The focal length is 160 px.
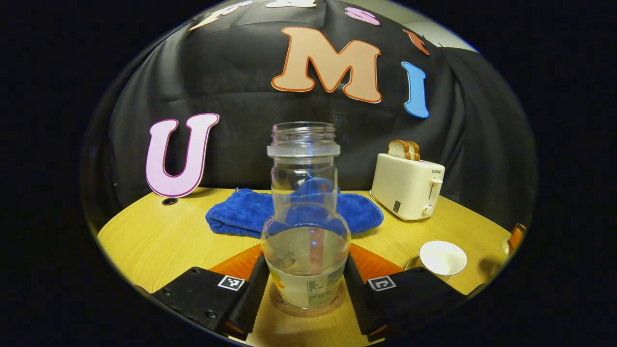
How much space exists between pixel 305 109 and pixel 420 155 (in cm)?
53.8

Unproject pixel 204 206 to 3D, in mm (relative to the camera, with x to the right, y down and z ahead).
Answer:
(-288, 92, 343)

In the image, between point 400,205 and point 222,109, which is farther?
point 222,109

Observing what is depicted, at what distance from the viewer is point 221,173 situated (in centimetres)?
46.5

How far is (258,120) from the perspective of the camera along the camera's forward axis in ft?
1.38

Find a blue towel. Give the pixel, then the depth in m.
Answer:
(251, 212), 0.286 m

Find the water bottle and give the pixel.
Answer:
[305,227]

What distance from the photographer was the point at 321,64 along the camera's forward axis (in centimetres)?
35.2

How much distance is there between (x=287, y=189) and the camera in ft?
0.29

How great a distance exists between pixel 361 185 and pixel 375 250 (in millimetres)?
368

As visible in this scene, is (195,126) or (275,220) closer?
(275,220)

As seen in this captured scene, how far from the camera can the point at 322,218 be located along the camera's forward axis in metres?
0.09

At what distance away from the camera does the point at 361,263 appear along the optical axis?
0.09m

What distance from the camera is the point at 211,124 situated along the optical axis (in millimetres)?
391

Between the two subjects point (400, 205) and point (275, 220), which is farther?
point (400, 205)

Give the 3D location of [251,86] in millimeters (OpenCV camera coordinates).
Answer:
(-176, -306, 372)

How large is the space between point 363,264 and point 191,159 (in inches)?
20.15

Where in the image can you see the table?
[159,241]

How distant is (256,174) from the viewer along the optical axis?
1.605 ft

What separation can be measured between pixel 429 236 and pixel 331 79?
548 mm
